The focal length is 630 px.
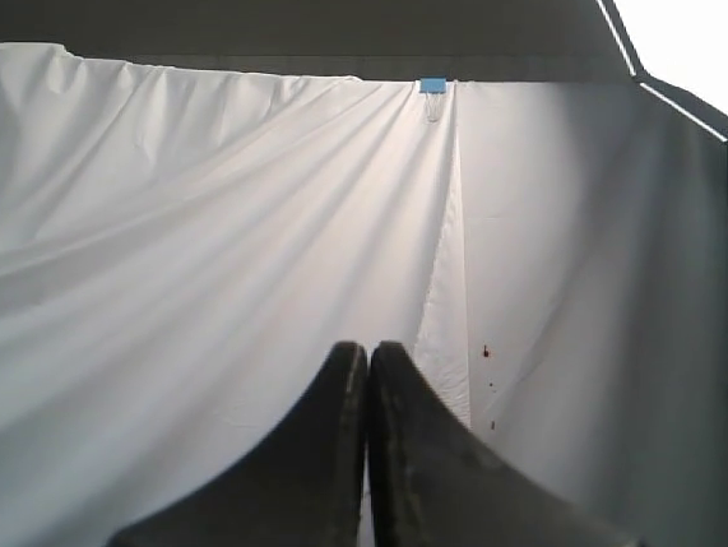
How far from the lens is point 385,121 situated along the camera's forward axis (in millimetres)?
1252

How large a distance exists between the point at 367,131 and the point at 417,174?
133 millimetres

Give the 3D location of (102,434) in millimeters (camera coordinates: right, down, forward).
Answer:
(-495, 303, 1212)

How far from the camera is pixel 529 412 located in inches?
47.34

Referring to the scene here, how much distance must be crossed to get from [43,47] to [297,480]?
1478 mm

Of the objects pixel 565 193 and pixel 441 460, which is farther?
pixel 565 193

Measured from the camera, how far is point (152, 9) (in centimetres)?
381.3

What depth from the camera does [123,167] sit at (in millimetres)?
1260

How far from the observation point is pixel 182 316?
4.038ft

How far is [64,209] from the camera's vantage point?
49.33 inches

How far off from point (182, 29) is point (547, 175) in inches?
132.67

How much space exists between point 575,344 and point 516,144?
404mm

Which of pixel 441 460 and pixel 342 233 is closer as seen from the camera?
pixel 441 460

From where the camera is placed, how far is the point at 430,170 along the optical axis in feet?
4.049

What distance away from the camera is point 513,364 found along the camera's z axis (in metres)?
1.212

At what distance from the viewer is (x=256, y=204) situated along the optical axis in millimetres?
1245

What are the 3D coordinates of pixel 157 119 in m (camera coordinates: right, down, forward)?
(-0.421, -0.314, 1.269)

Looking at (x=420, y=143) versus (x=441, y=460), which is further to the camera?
(x=420, y=143)

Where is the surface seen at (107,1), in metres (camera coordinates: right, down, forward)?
(-1.566, -1.661, 3.790)

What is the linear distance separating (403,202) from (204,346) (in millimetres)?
478

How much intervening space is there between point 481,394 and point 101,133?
0.913 metres
